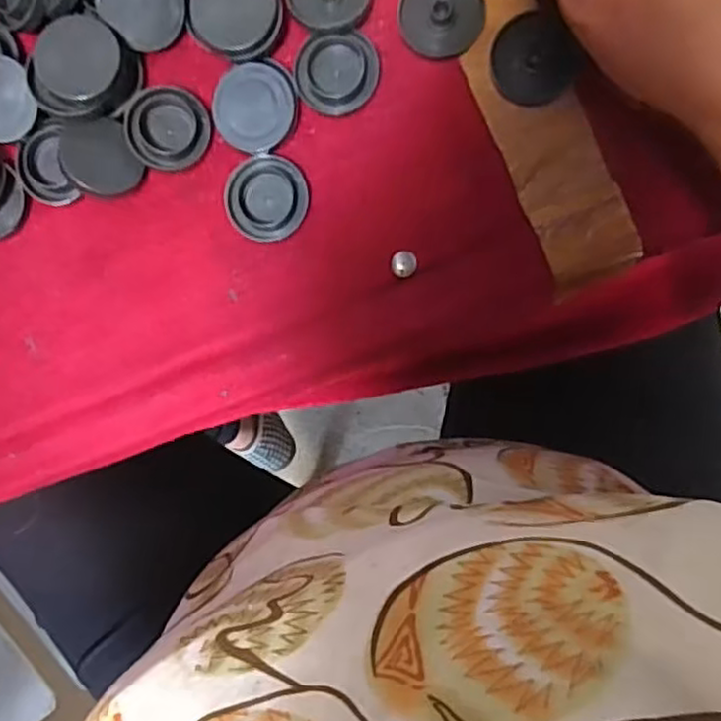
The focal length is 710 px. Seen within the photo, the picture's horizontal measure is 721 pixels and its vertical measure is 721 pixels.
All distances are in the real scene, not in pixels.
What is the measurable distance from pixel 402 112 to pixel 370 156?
21 mm

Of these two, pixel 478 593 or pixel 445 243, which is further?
pixel 445 243

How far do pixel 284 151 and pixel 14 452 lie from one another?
0.175m

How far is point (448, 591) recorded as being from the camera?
0.209 m

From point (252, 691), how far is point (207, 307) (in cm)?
16.0

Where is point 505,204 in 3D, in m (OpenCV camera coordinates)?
(0.057, -0.060, 0.292)

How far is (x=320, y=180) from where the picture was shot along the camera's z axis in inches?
11.65

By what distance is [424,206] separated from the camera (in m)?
0.295

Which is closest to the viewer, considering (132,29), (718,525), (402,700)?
(402,700)

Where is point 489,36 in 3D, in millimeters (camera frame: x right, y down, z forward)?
(49, -123, 292)

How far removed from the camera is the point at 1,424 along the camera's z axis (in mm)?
308

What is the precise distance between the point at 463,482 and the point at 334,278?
0.327 feet

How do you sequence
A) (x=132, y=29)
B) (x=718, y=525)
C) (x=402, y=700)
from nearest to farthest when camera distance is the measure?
(x=402, y=700) → (x=718, y=525) → (x=132, y=29)

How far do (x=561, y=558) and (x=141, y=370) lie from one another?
0.190 m

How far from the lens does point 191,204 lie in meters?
0.301

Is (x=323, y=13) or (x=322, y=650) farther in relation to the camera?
(x=323, y=13)

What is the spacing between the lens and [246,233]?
0.298m

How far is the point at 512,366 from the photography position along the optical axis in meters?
0.403

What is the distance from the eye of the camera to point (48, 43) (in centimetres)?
27.9

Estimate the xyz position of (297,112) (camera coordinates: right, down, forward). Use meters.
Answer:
(-0.026, -0.097, 0.296)

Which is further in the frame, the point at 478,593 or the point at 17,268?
the point at 17,268

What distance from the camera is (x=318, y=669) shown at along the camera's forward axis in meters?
0.202

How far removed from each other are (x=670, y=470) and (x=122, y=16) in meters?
0.490
